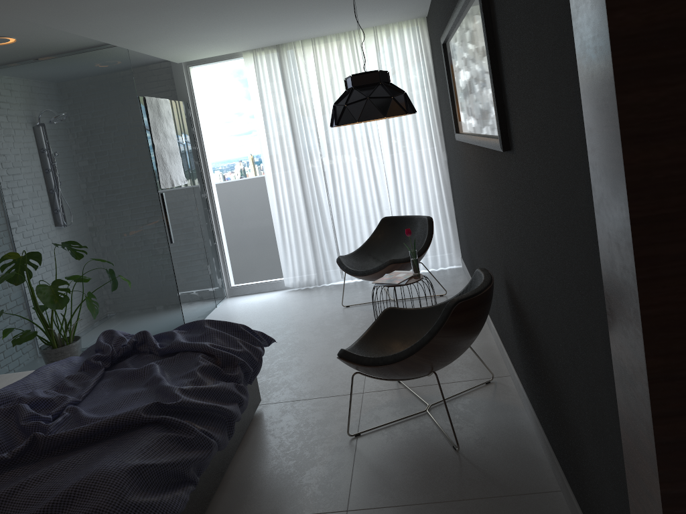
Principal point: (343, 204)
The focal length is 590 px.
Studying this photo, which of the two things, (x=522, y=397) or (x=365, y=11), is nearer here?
(x=522, y=397)

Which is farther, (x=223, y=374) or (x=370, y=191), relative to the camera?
(x=370, y=191)

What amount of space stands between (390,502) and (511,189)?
1374mm

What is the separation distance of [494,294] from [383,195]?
8.23 ft

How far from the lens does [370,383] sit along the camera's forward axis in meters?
3.58

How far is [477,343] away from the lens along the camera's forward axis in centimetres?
392

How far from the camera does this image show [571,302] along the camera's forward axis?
5.68 feet

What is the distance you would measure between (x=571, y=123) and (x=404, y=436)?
2.00 meters

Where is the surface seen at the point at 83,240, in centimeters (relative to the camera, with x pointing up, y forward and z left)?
(-32, 514, 225)

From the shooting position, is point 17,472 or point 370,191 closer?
point 17,472

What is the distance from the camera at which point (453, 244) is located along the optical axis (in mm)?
5976

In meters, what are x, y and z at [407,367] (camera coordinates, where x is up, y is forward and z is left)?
(-0.76, 2.75, -0.30)

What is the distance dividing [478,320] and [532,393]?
1.32 ft

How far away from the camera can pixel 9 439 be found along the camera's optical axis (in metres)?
2.39

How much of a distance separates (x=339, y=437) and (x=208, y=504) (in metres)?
0.74

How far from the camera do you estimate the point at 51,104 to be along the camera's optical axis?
5.00 m

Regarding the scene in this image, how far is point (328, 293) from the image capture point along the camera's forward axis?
5819mm

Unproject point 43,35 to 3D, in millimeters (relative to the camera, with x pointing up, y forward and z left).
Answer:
(1206, 4234, 2140)

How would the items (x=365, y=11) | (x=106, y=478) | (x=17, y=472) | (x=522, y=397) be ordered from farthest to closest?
(x=365, y=11) → (x=522, y=397) → (x=17, y=472) → (x=106, y=478)

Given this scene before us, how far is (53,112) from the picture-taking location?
5009mm

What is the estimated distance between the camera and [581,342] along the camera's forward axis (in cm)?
168

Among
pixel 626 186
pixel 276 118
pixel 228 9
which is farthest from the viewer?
pixel 276 118

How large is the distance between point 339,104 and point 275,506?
2.40 m
